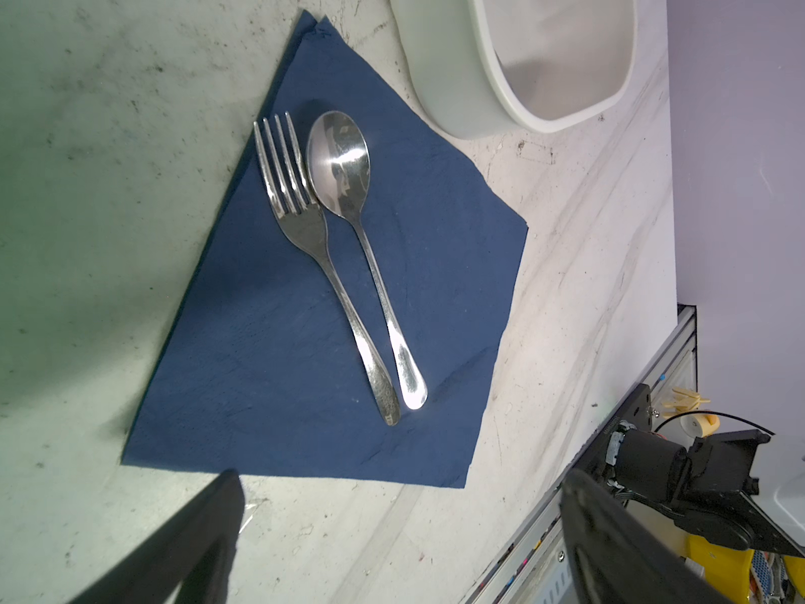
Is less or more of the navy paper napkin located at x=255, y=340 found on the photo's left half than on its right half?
more
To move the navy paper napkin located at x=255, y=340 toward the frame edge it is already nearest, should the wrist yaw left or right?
right
